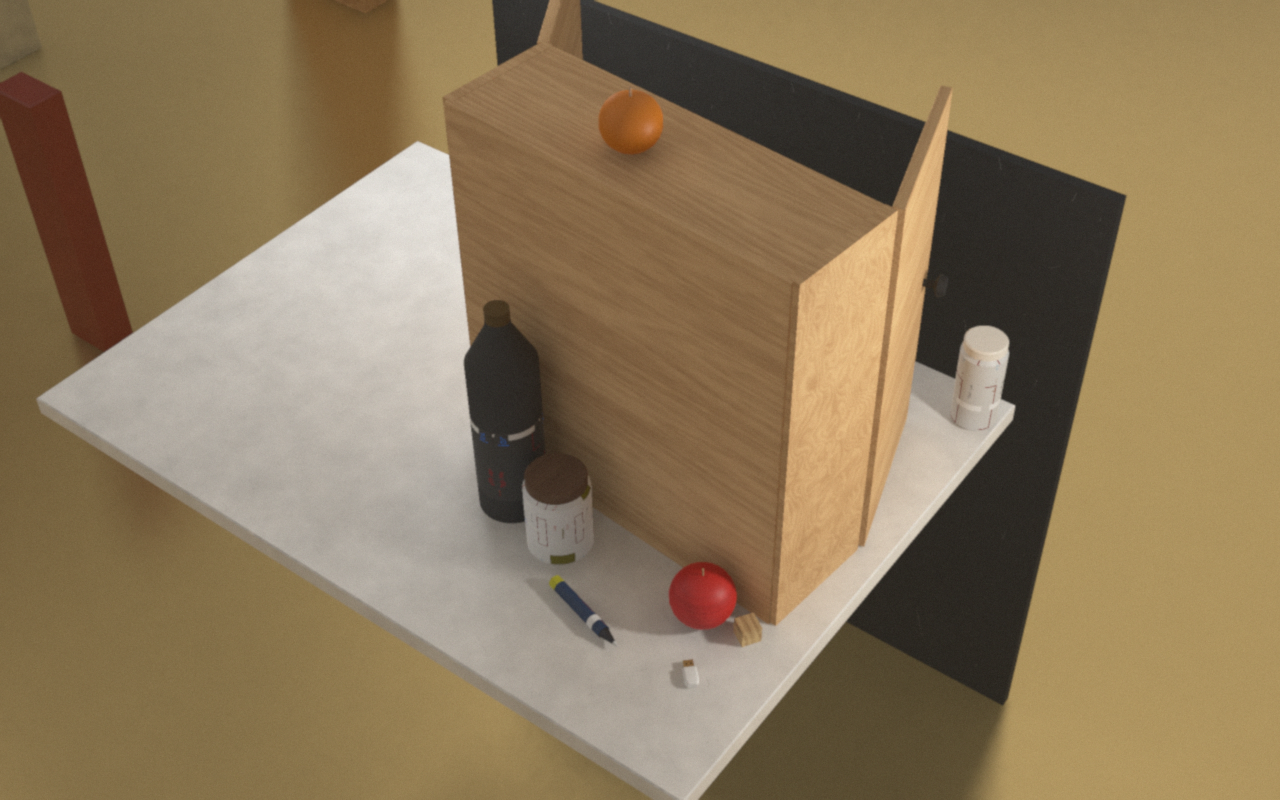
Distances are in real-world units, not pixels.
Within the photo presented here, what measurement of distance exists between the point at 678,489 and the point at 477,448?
0.256 metres

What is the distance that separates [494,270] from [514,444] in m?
0.207

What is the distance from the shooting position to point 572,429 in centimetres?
196.0

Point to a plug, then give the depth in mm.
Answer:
(690, 674), 1820 mm

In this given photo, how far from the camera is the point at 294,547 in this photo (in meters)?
1.982

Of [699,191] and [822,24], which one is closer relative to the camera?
[699,191]

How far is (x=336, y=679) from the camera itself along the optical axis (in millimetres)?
2945

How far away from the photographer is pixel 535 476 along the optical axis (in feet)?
6.228

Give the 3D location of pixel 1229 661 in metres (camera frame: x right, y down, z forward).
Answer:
(1.078, 0.478, 2.951)

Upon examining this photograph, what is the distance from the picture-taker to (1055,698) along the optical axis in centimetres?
289.5

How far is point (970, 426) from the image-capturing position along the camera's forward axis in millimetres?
2108

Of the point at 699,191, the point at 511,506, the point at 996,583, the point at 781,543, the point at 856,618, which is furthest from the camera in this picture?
the point at 856,618

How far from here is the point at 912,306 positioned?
1.889 metres

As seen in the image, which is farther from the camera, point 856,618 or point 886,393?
point 856,618

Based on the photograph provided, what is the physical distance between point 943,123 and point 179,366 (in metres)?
1.103

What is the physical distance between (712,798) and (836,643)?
0.410 meters

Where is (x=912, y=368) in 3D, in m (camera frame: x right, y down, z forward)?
(0.347, -0.040, 2.055)

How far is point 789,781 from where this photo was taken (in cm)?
277.4
